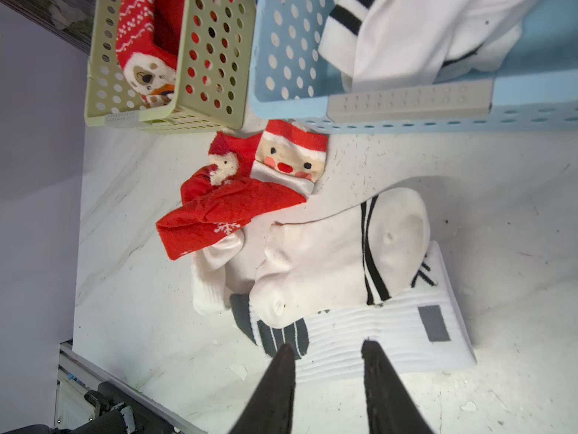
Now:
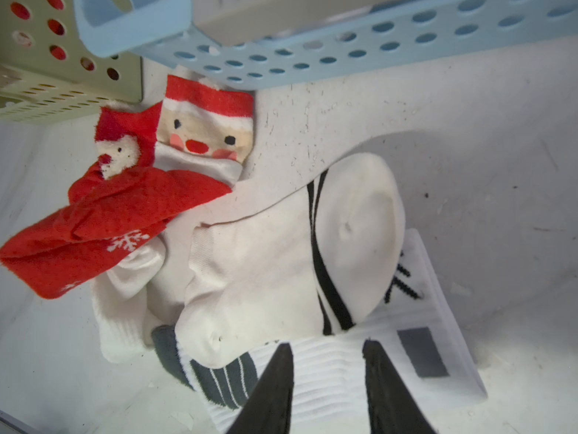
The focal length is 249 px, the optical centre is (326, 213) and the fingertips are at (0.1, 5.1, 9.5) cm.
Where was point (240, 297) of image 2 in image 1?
[303, 277]
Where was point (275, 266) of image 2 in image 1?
[332, 257]
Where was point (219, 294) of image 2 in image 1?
[286, 274]
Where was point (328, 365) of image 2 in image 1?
[364, 332]
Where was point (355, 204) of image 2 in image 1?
[396, 221]
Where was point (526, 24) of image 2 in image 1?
[518, 123]
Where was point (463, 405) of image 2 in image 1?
[459, 368]
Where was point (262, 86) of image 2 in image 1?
[336, 132]
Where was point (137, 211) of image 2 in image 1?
[245, 207]
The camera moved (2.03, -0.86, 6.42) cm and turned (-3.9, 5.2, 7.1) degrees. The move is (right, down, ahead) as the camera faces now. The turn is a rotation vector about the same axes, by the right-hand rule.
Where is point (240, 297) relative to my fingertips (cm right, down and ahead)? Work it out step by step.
Same point in image 1: (303, 277)
Lens distortion: small
With the camera's turn undone = (303, 277) rotated by (3.9, -5.2, -7.1) degrees = (288, 264)
Shift in x = 288 - 240 = 48 px
Pixels from centre = 288 - 326 = -38 px
Depth = (focal length · move right - pixels from centre · move ahead) / shift = (249 · 2.03 - (-38) · 6.42) / 48 = (505.47 - (-243.96)) / 48 = 749.43 / 48 = 15.6 cm
Right of the camera ≈ -5.4 cm
Down from the camera ≈ 4.9 cm
From the fingertips = (right, down, depth) - fingertips = (-5.4, 4.9, 15.6) - (0.1, 5.1, 9.5) = (-5.5, -0.2, 6.1) cm
Between the fingers? no
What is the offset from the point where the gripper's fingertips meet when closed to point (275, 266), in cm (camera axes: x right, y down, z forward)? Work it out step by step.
Same point in image 1: (332, 257)
Lens distortion: small
With the camera's turn undone = (332, 257) rotated by (3.9, -5.2, -7.1) degrees = (314, 240)
Shift in x = 314 - 275 = 39 px
Pixels from centre = 314 - 326 = -12 px
Depth = (focal length · move right - pixels from centre · move ahead) / shift = (249 · 2.03 - (-12) · 6.42) / 39 = (505.47 - (-77.04)) / 39 = 582.51 / 39 = 14.9 cm
Right of the camera ≈ -3.1 cm
Down from the camera ≈ 2.9 cm
From the fingertips = (right, down, depth) - fingertips = (-3.1, 2.9, 14.9) - (0.1, 5.1, 9.5) = (-3.2, -2.2, 5.4) cm
Between the fingers? no
